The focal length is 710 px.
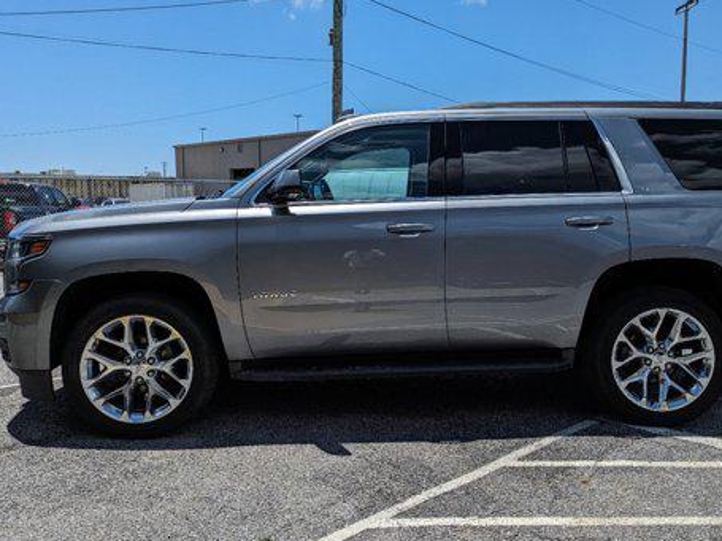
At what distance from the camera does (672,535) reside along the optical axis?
117 inches

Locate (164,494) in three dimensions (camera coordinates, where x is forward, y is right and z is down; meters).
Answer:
(3.58, -0.95, 1.08)

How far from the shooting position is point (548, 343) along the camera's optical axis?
4255 millimetres

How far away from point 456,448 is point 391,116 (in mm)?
2035

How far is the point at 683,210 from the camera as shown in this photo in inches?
165

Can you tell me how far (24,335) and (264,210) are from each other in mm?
1540

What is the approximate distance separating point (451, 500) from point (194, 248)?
79.9 inches

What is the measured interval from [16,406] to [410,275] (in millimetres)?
2892

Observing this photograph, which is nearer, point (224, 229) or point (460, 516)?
point (460, 516)

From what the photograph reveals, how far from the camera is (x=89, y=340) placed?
4257mm

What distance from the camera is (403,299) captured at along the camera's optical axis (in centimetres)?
419

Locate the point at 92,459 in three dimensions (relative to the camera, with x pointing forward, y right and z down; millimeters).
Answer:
(4051, -1451, 1025)

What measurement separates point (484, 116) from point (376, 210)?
921mm

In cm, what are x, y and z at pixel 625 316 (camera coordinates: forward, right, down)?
(422, 160, 28)

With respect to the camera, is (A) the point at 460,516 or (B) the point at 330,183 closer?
(A) the point at 460,516

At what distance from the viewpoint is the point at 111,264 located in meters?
4.21

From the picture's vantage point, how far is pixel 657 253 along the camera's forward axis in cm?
419

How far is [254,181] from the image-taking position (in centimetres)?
437

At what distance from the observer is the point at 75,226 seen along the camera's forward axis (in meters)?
4.30

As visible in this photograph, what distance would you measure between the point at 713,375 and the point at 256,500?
2.80m

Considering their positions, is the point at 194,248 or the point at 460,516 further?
the point at 194,248
